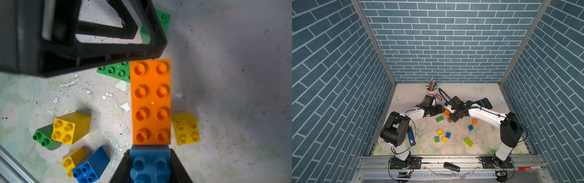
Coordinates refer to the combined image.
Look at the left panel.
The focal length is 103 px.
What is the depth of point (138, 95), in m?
0.081
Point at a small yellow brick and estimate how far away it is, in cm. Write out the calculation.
Position in the image: (186, 128)
Opposite edges: (174, 130), (198, 125)
Apparent size = √((198 − 174)² + (130 − 125)²) = 25 px
Real size ≈ 3.2 cm
Depth = focal length × real size ÷ apparent size = 103 × 3.2 ÷ 25 = 13.2 cm
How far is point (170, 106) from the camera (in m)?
0.082
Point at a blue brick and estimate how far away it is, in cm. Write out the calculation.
Position in the image: (150, 164)
Opposite edges: (130, 163), (170, 163)
Apparent size = 170 − 130 = 40 px
Real size ≈ 3.0 cm
Depth = focal length × real size ÷ apparent size = 103 × 3.0 ÷ 40 = 7.7 cm
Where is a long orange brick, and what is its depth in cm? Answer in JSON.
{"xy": [151, 103], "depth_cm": 8.2}
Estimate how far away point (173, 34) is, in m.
0.171
